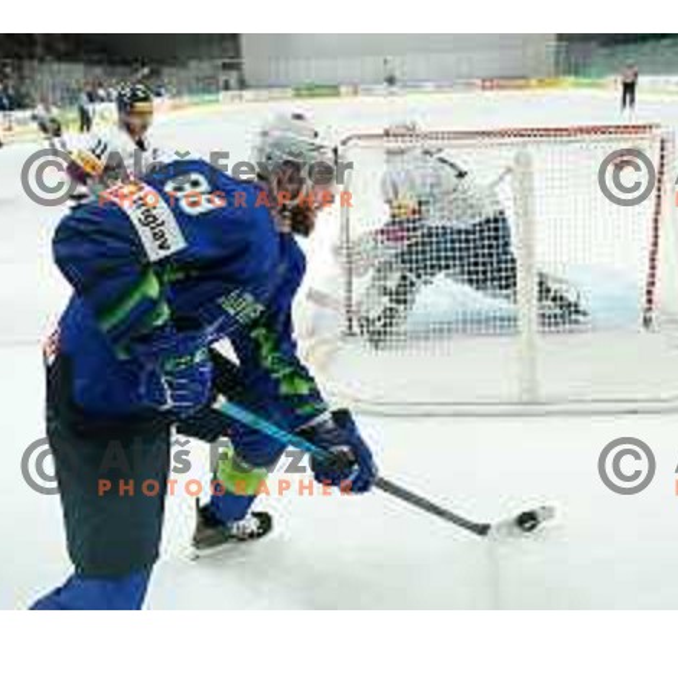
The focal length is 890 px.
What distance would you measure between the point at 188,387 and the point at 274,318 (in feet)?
0.93

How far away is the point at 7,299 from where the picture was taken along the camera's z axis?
3.64m

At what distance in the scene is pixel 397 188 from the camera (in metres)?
2.77

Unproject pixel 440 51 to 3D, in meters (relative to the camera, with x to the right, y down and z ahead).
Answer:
(0.63, -1.77, 5.46)

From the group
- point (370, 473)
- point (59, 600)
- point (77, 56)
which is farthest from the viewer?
point (77, 56)

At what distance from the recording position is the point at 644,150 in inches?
110

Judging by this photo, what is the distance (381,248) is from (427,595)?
1.45m

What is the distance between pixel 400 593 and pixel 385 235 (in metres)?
1.46

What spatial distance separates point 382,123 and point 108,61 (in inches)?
104

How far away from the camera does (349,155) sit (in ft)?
9.21

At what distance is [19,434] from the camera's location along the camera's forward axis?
2.31 meters

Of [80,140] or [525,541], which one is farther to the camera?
[80,140]

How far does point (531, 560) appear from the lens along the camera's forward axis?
5.56ft

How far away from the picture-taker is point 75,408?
1.25 meters

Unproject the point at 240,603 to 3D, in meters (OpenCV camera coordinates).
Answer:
(-0.18, 0.47, 1.59)

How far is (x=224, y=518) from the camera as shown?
173 centimetres

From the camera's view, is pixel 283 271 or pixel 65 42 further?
pixel 65 42

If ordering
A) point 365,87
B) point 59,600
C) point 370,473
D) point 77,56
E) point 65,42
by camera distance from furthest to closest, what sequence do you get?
1. point 365,87
2. point 77,56
3. point 65,42
4. point 370,473
5. point 59,600

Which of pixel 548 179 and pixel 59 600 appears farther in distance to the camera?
pixel 548 179

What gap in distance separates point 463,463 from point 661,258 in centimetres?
128

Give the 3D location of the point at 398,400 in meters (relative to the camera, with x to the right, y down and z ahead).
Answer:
(0.16, 0.16, 2.38)

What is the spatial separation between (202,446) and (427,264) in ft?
3.21

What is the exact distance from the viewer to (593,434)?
2.19 metres
